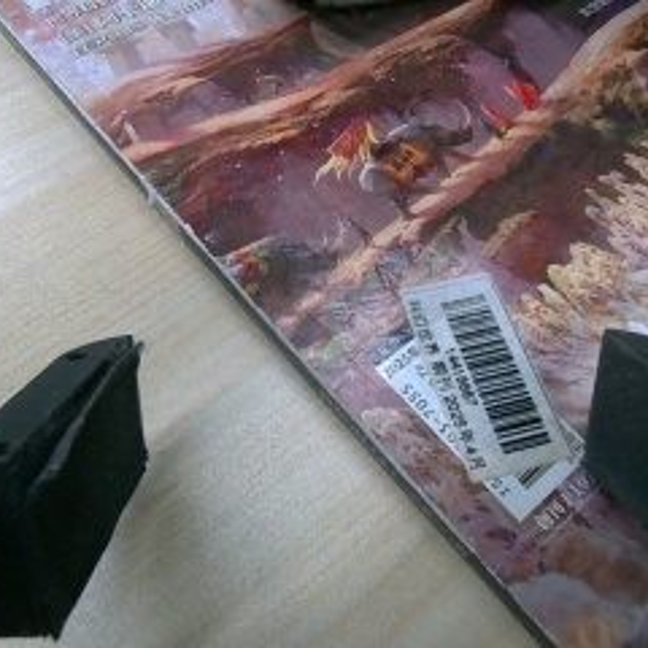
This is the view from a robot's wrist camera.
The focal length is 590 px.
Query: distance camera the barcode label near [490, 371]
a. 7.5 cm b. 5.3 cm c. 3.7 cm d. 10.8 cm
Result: d. 10.8 cm
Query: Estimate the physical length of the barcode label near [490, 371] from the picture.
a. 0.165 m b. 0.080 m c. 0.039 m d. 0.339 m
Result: c. 0.039 m
